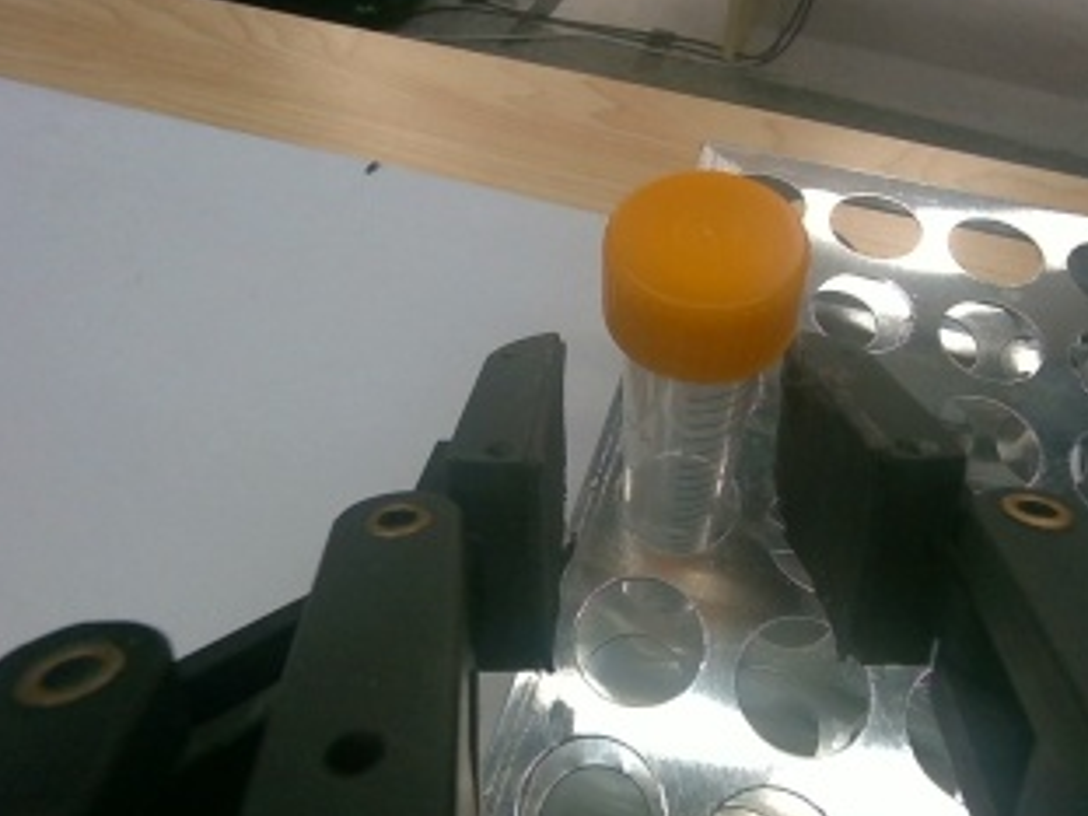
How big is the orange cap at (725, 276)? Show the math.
Physical size ≈ 2.0 cm
Edge pixels: (603, 276), (802, 276)
Apparent size = 802 − 603 = 199 px
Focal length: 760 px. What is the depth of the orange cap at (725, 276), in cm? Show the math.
Distance = focal length × physical size / apparent size = 760 × 2.0 / 199 = 7.6 cm
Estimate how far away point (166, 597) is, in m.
0.185
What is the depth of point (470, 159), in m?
0.301
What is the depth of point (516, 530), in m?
0.076
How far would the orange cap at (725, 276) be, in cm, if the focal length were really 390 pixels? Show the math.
Distance = focal length × physical size / apparent size = 390 × 2.0 / 199 = 3.9 cm
